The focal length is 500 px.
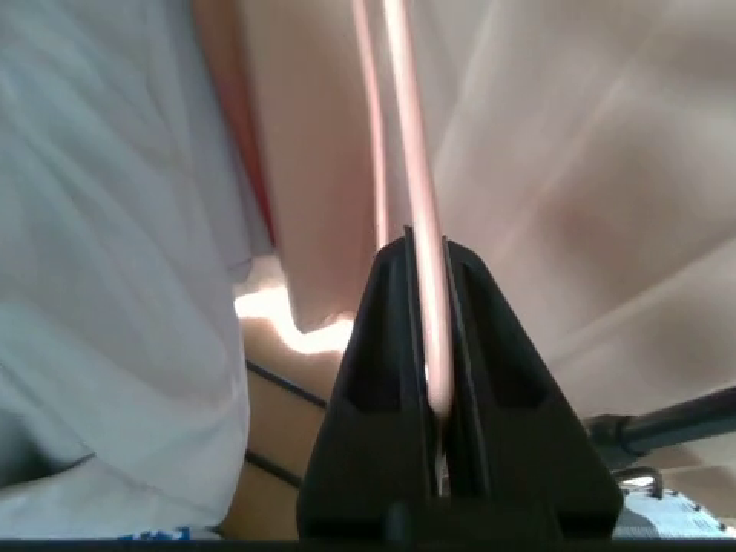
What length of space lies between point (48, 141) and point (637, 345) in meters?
0.55

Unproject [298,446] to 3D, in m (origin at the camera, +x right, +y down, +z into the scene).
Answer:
(-0.139, 0.345, 1.002)

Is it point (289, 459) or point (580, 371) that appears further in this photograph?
point (289, 459)

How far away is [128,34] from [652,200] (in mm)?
370

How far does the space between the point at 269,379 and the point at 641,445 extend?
869mm

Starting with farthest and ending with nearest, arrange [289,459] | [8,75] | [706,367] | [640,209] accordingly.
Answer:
[289,459] → [706,367] → [640,209] → [8,75]

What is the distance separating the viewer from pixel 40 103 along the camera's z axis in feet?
0.86

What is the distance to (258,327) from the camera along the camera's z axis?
1082 mm

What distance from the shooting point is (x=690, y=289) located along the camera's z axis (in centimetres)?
41.0

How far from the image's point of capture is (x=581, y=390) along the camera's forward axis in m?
0.68

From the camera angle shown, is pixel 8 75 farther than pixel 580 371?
No

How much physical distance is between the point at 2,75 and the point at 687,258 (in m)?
0.46

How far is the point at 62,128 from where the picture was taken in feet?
0.90

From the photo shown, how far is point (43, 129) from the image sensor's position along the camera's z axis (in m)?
0.27

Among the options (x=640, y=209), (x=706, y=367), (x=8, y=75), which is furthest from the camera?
(x=706, y=367)

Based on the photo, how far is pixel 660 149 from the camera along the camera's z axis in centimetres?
30.2

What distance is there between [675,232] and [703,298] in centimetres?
9.7

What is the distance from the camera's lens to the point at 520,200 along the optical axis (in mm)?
405

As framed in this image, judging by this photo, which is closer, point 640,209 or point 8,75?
point 8,75

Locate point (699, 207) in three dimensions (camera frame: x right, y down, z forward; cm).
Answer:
(22.9, -4.7, 33.0)

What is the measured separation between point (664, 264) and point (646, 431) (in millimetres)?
190

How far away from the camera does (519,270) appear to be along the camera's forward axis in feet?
1.63

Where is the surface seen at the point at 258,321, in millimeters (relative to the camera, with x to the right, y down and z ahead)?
(-238, 100, 1096)
